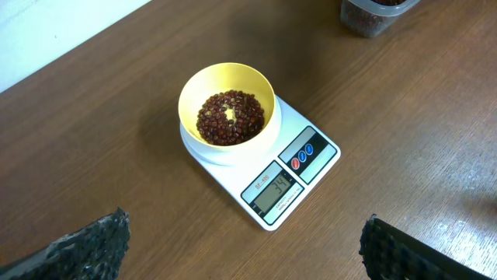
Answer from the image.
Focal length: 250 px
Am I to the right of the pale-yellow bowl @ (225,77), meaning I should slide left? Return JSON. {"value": true}
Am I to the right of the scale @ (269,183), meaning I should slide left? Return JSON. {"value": false}
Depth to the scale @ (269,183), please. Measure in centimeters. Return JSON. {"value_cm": 33.3}
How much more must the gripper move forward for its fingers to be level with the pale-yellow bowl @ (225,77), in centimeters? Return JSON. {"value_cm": 27.9}
